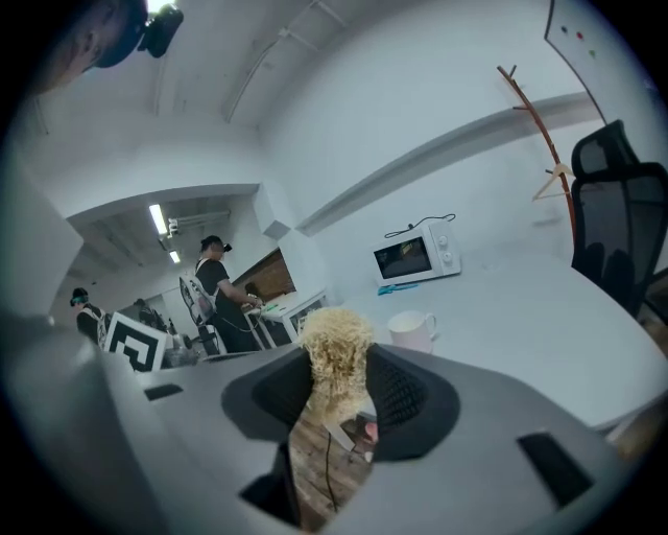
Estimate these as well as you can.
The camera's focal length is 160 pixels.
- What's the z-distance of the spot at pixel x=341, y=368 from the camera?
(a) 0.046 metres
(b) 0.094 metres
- (b) 0.094 metres
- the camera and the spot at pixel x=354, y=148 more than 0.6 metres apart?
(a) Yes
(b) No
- (a) Yes
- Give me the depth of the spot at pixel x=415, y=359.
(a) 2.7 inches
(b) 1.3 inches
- (a) 2.7 inches
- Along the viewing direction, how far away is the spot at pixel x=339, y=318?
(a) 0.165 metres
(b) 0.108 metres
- (b) 0.108 metres
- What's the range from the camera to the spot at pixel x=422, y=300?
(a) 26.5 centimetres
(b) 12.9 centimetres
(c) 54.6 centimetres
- (c) 54.6 centimetres
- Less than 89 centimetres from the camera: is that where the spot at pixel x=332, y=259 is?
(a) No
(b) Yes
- (a) No
